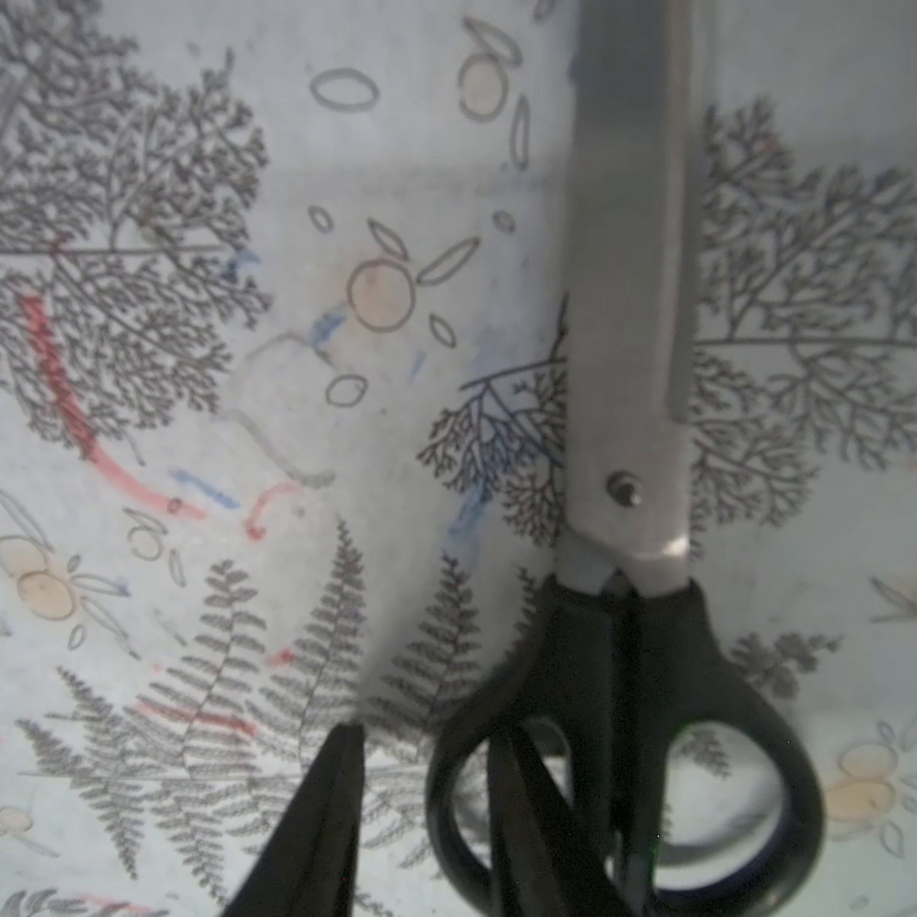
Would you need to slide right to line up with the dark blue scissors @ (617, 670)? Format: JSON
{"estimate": true}
